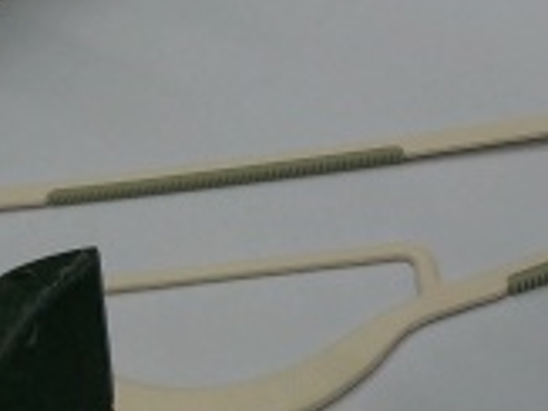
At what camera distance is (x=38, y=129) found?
1.160 feet

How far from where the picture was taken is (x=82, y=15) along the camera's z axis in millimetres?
426

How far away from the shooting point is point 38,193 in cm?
31.5

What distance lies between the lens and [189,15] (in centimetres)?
40.9

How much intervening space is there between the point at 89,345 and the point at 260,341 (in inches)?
6.24

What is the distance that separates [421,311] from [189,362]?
0.258 ft

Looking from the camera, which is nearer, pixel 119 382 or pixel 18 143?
pixel 119 382

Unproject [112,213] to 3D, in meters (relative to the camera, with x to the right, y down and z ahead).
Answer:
(-0.064, 0.004, 0.303)

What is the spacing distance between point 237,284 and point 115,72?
0.162 meters

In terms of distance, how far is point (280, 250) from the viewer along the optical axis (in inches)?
10.73

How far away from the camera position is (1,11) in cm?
44.3

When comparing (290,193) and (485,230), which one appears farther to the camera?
(290,193)

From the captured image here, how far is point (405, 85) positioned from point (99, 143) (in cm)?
14.0

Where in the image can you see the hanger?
[226,180]

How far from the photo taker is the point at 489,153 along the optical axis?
0.959ft

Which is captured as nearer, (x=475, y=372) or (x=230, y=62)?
(x=475, y=372)

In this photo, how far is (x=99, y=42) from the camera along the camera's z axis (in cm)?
40.3

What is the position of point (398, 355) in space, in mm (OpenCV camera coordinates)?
(40, 48, 231)
